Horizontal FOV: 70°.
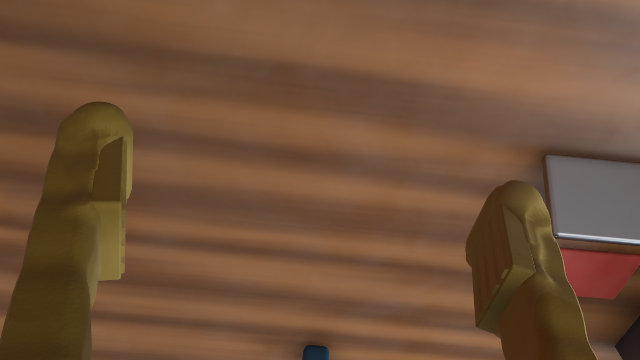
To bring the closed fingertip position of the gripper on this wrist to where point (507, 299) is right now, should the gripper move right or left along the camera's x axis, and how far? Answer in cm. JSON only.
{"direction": "right", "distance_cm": 4.6}

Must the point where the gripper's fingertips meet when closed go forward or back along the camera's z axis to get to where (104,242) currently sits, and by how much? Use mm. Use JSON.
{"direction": "back", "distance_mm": 40}

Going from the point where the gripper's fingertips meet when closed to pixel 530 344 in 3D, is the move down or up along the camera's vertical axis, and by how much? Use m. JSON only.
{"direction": "down", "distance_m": 0.033}

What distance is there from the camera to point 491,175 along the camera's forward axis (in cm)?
30.9

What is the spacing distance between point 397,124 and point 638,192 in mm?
157

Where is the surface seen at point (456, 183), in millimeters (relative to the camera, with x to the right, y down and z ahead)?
(93, 2, 313)

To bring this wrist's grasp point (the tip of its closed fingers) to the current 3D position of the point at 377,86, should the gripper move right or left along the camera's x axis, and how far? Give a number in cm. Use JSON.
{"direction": "right", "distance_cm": 3.6}

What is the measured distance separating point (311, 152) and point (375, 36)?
84mm

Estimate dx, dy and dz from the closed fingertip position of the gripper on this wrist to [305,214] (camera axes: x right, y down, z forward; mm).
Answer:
(-9, 24, 195)

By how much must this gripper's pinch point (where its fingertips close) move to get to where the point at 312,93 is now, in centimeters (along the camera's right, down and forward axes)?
(-0.3, -5.3, 13.9)

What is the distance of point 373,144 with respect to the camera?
0.295 m

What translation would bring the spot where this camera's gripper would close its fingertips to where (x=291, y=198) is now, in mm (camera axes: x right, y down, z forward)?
(-18, 12, 186)

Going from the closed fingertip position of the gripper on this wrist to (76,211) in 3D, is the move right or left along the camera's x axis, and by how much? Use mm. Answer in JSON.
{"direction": "left", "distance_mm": 45}

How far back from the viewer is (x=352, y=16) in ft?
0.813

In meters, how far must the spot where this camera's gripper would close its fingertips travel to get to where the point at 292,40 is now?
0.144

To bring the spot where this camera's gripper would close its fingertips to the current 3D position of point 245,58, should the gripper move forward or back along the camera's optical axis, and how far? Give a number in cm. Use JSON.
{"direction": "forward", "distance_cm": 12.6}

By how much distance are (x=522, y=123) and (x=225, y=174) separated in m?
0.193

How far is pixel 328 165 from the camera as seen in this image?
0.305 meters

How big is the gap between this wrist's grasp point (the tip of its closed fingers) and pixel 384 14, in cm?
14.8

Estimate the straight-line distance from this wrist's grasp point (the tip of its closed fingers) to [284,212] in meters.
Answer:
0.197
